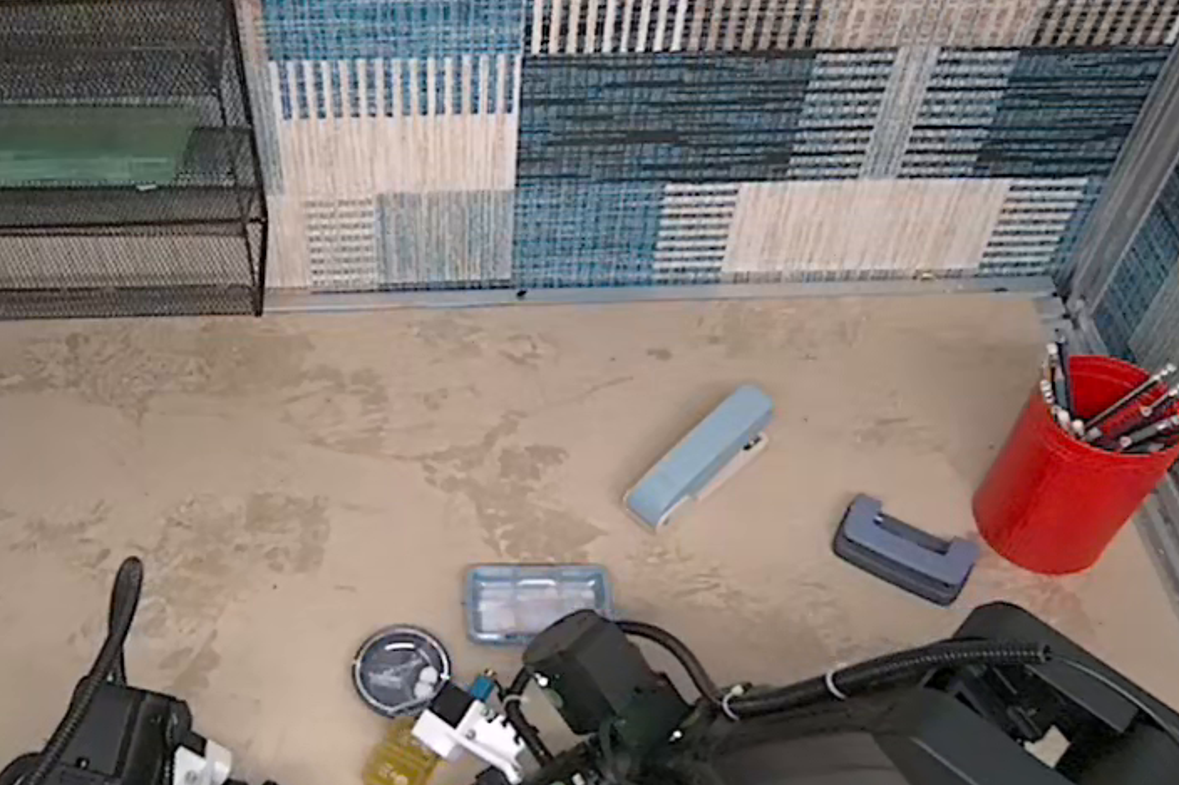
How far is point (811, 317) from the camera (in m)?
1.224
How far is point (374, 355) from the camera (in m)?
1.199
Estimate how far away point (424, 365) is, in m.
1.191
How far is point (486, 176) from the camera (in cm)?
117.1
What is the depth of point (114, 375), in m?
1.186
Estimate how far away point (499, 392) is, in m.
1.163
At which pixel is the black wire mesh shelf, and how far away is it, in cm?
(7, 118), 108.7 cm
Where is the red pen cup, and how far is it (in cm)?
(1094, 451), 91.7 cm
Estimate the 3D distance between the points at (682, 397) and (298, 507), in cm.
36.4
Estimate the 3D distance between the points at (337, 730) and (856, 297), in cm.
66.1
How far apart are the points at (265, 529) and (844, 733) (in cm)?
58.4
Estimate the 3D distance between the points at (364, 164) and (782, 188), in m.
0.393
